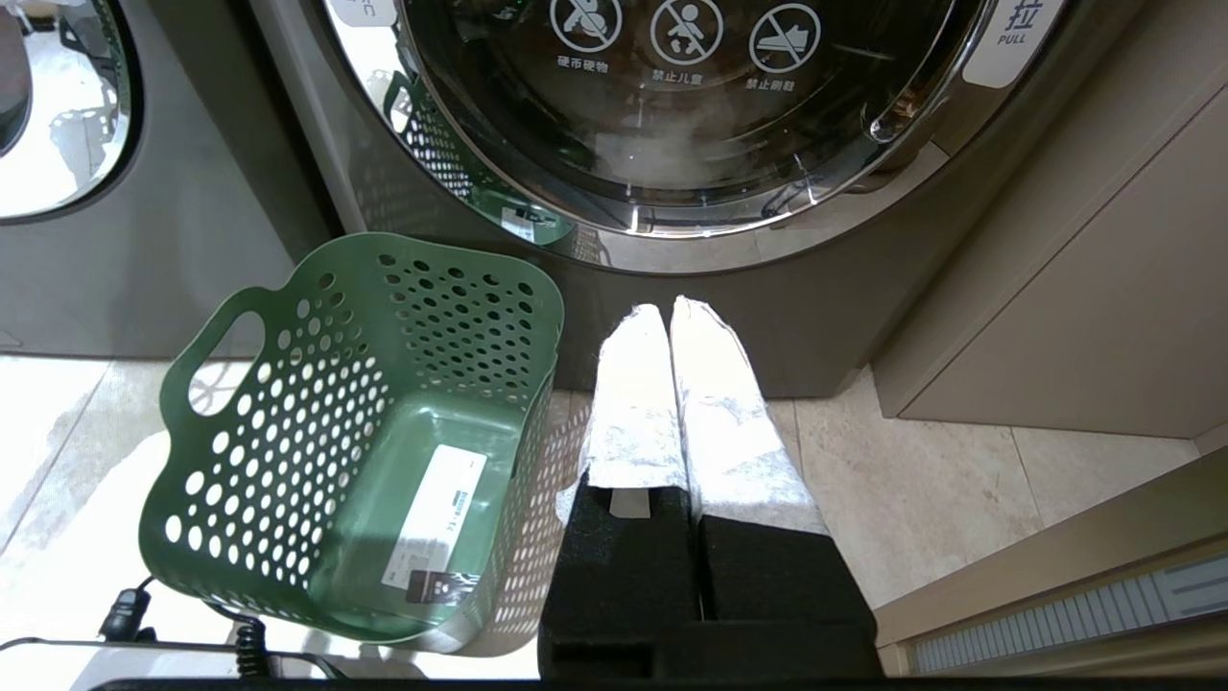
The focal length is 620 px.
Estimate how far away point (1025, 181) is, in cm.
59.2
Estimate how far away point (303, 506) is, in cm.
67.8
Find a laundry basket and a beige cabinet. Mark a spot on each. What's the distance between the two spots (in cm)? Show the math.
Laundry basket: at (289, 404), depth: about 63.1 cm
Beige cabinet: at (1084, 289), depth: about 63.6 cm
Difference across the image: about 82.7 cm
Depth difference = 63.6 - 63.1 = 0.5 cm
Distance = sqrt(difference across the image^2 + depth difference^2) = sqrt(82.7^2 + 0.5^2) = 82.7 cm
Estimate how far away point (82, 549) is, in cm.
72.3
